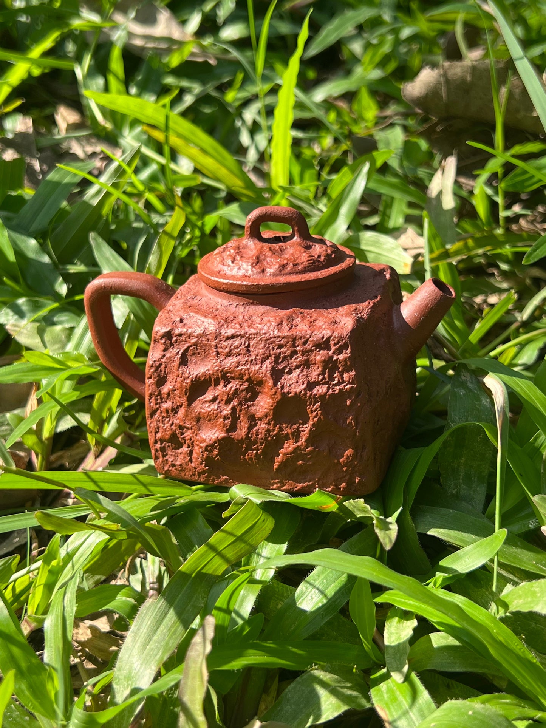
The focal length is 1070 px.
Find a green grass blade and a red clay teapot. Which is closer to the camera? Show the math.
Green grass blade: pixel (286, 116), depth: about 51.8 cm
Red clay teapot: pixel (274, 361), depth: about 38.0 cm
Depths: 38.0 < 51.8
Answer: red clay teapot
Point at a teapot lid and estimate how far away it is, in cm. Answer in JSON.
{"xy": [274, 257], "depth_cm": 38.9}
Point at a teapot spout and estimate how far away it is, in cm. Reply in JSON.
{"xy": [424, 313], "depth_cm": 39.6}
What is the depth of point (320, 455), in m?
0.386
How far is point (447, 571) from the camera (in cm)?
36.8
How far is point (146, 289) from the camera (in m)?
0.420
